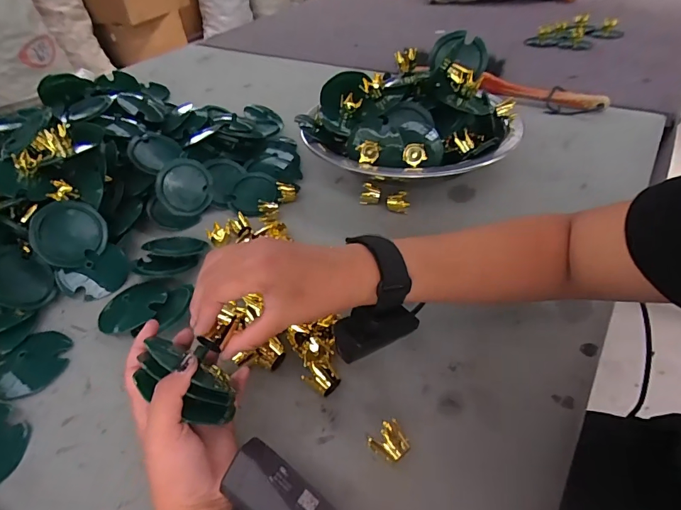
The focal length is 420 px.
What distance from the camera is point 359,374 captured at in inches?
15.11

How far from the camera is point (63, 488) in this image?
31.2cm

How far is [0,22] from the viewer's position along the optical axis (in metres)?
1.647

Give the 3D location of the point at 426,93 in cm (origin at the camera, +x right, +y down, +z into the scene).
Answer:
(11.0, -21.1, 55.6)

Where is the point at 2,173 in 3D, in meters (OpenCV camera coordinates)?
(-0.385, -0.094, 0.459)

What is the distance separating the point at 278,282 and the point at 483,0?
1.407 metres

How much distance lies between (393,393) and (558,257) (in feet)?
0.576

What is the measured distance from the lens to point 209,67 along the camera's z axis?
1.004 m

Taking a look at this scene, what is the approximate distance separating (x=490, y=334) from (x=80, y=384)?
1.286 feet

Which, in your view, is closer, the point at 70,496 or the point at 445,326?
the point at 70,496

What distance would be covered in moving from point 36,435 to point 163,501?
0.603ft

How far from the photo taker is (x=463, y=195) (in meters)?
0.593

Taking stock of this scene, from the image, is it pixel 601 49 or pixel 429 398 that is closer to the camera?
pixel 429 398

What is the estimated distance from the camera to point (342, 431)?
34.6 centimetres

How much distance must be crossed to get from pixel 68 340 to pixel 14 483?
0.142m

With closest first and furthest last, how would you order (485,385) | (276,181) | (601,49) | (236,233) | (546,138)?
(485,385) → (236,233) → (276,181) → (546,138) → (601,49)

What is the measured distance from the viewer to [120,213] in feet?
1.754

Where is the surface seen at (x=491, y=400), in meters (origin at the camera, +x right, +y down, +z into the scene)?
(0.127, 0.123, 0.365)

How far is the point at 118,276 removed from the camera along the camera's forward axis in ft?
1.641

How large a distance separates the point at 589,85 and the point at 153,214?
2.661ft

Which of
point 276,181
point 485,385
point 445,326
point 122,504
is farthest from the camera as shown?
point 276,181

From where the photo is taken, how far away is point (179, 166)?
55.7 centimetres

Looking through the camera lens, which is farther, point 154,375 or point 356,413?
point 356,413
